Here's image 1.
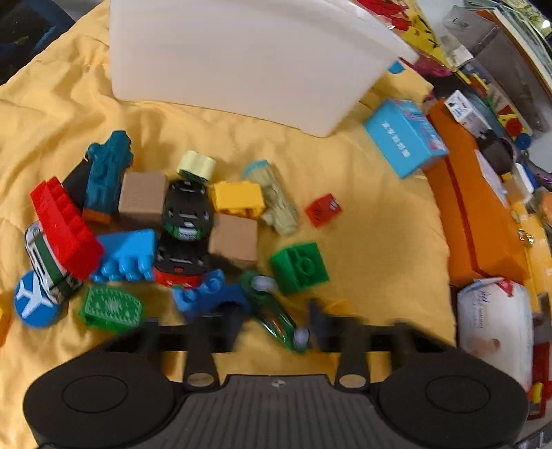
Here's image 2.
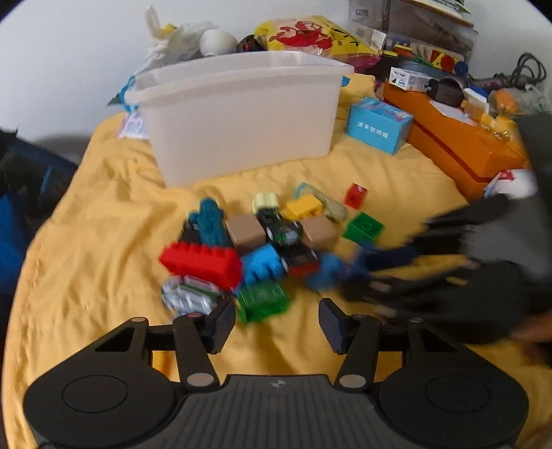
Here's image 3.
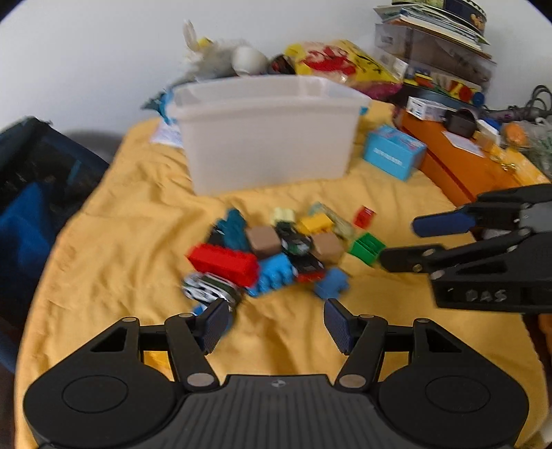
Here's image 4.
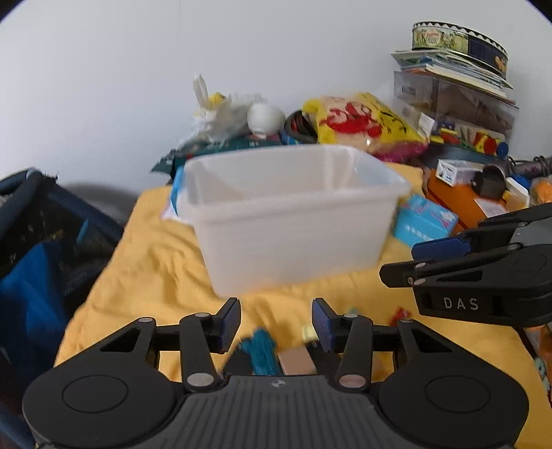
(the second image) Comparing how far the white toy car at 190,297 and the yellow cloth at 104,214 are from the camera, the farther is the yellow cloth.
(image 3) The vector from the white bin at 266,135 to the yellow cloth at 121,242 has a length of 23.1 cm.
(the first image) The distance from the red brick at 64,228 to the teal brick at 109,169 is 5.2 cm.
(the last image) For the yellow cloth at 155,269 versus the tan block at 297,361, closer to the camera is the tan block.
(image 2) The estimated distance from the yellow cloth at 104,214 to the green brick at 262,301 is 23.3 cm.
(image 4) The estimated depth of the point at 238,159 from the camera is 37.8 cm.
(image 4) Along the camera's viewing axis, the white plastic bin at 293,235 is 28.4 cm out.
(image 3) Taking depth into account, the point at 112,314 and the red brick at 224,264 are 13.3 cm apart.
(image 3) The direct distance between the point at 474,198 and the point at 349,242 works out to 24.7 cm.
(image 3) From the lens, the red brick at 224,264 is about 22.7 cm away.
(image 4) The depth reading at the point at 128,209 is 85.1 cm.
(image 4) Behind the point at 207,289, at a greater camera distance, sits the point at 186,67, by 24.5 cm.
